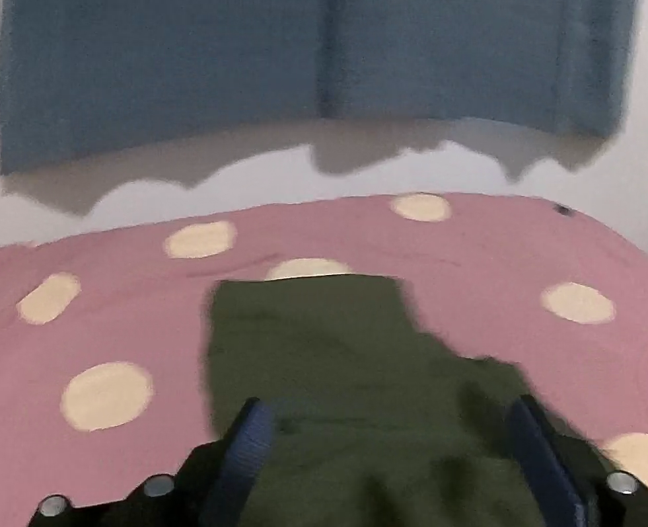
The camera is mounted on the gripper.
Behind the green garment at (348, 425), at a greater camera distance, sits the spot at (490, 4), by 38 cm.
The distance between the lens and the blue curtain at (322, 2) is 65 cm.
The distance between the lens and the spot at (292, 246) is 60 cm.
